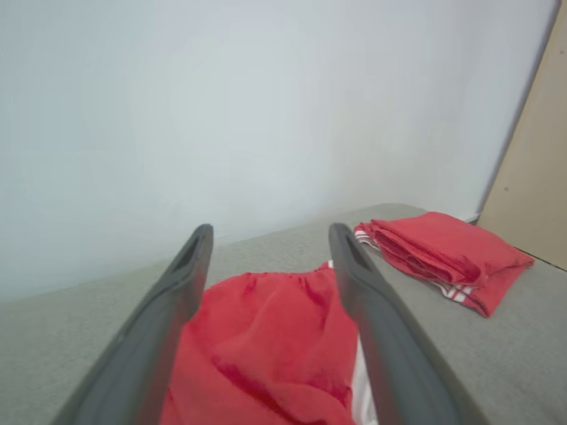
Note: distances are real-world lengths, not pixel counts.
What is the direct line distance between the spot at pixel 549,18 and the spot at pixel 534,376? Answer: 115.9 centimeters
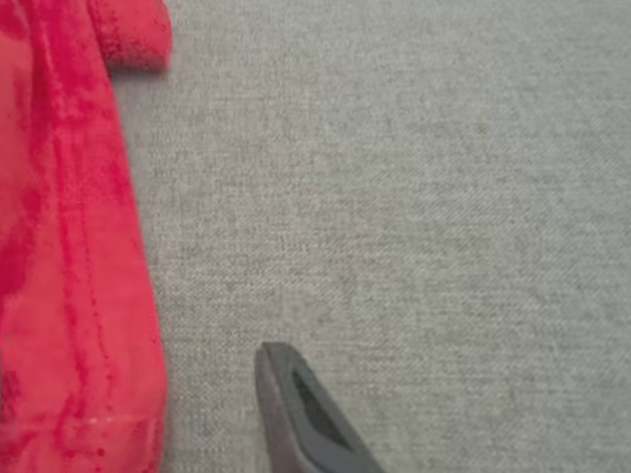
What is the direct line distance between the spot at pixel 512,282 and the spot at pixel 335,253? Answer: 3.6 centimeters
